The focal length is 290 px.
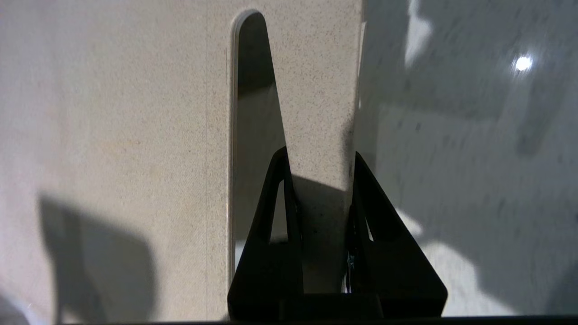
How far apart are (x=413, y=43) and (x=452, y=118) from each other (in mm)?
38

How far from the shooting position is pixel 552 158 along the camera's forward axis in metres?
0.125

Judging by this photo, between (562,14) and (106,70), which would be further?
(106,70)

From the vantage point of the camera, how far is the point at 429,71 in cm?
13.0

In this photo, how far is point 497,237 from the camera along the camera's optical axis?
14.0 centimetres

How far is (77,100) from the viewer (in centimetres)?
17.5

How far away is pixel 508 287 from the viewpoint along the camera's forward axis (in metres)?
0.145

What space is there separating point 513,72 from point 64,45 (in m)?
0.234

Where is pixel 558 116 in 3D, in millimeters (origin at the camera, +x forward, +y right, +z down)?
(120, 112, -20)

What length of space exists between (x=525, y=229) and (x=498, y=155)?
0.038 metres

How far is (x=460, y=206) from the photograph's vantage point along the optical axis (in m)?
0.142

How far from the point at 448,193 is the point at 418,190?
0.045ft

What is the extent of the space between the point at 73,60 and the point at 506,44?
223 millimetres

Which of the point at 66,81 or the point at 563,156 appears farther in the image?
the point at 66,81

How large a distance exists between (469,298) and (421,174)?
73mm

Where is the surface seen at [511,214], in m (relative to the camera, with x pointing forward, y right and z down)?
(0.136, 0.104, 0.024)

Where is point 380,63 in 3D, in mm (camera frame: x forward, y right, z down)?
(136, 42, -47)

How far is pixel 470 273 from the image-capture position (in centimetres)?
14.9

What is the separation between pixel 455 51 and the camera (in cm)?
12.5

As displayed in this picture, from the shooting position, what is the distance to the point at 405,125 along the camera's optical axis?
139mm

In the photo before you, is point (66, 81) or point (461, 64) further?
point (66, 81)
